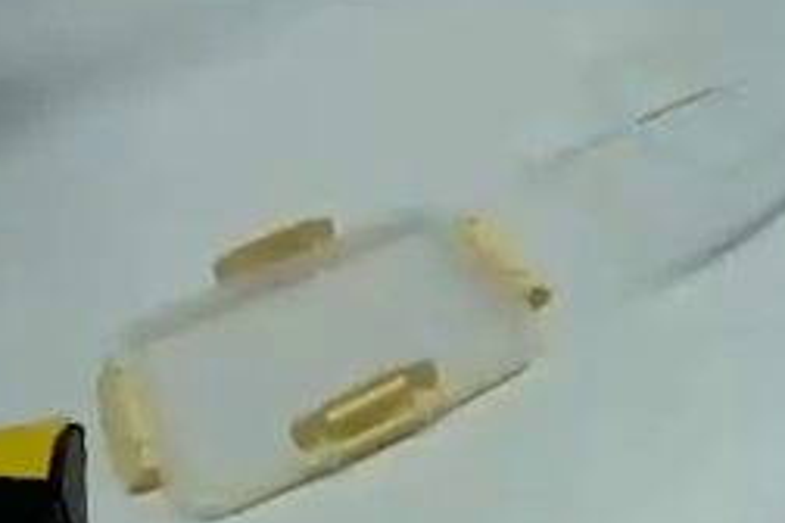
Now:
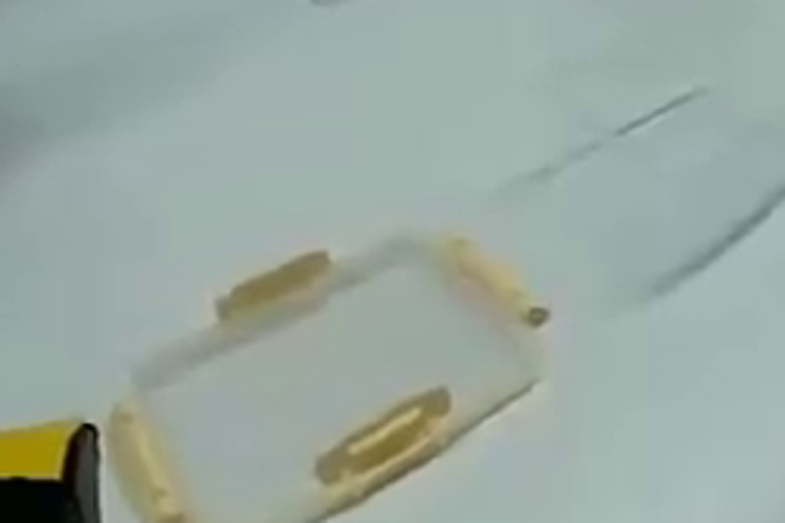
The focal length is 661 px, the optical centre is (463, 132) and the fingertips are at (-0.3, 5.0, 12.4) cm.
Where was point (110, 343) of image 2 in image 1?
[111, 298]
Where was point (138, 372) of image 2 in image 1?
[131, 327]
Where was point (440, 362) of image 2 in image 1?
[433, 336]
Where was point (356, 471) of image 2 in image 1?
[335, 438]
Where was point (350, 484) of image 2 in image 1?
[329, 450]
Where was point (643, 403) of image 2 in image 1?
[641, 391]
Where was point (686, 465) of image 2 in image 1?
[682, 457]
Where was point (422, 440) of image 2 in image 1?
[407, 412]
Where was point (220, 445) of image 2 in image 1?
[206, 405]
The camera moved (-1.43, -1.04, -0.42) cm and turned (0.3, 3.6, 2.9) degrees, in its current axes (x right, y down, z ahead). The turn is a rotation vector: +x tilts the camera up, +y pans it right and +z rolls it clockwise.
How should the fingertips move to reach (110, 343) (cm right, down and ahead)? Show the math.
Same point in image 1: (111, 298)
Lens distortion: too large to triangulate
Depth: about 28.7 cm
Right of the camera: about -17.8 cm
Down from the camera: about 10.7 cm
From the fingertips = (right, down, depth) - fingertips = (-17.8, 10.7, 28.7) - (-0.3, 5.0, 12.4) = (-17.5, 5.7, 16.3) cm
Is that point where the fingertips would close? no
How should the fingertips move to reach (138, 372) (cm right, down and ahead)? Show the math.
Same point in image 1: (131, 327)
Lens distortion: too large to triangulate
Depth: about 27.4 cm
Right of the camera: about -15.5 cm
Down from the camera: about 11.5 cm
From the fingertips = (right, down, depth) - fingertips = (-15.5, 11.5, 27.4) - (-0.3, 5.0, 12.4) = (-15.2, 6.5, 15.0) cm
Is that point where the fingertips would close? no
